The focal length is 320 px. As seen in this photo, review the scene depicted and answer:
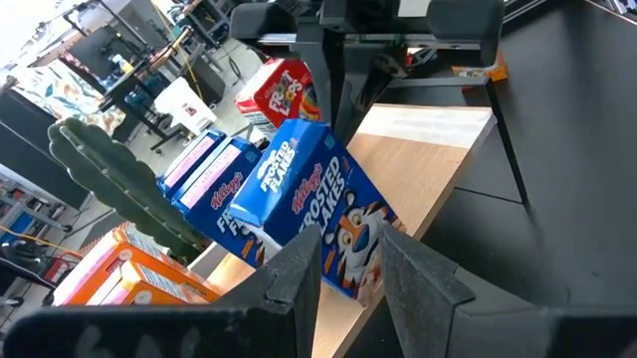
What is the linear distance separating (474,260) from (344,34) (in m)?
0.282

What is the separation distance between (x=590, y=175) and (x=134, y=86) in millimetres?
4316

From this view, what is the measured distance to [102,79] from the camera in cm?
358.5

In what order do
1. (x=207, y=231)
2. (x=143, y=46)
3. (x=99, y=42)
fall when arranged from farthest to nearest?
1. (x=143, y=46)
2. (x=99, y=42)
3. (x=207, y=231)

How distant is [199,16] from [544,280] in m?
5.400

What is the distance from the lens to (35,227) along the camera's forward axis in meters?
3.766

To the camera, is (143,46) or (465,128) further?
(143,46)

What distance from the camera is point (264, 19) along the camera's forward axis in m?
0.224

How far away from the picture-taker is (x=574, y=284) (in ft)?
0.959

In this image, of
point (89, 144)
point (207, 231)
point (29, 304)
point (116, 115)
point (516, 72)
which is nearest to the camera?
point (207, 231)

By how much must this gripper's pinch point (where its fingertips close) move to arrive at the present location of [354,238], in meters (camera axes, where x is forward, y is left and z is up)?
(0.104, -0.012, -0.018)

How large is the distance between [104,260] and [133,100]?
4.220m

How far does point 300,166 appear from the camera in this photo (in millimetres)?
173

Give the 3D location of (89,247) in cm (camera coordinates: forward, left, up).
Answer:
(345.1, 251.1, -70.5)

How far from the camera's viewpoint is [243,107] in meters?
0.317

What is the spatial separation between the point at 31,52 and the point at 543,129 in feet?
17.906

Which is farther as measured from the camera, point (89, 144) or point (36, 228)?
point (36, 228)

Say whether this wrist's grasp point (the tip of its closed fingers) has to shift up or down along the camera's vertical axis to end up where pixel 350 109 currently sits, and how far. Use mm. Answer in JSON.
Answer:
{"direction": "up", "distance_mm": 68}

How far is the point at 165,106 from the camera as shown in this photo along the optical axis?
3521 mm

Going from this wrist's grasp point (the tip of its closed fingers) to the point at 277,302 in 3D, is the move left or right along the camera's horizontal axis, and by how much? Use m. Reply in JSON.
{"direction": "left", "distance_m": 0.018}

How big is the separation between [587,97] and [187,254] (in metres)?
0.568

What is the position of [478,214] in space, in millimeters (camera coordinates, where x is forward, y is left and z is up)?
(390, -190, -39)

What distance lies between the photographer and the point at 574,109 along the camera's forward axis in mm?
408

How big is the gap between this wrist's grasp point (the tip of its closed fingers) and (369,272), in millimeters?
132

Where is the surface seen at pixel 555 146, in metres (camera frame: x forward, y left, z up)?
(0.390, -0.286, 0.043)

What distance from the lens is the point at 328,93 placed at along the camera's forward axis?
0.224 m

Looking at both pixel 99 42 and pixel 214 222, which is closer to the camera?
pixel 214 222
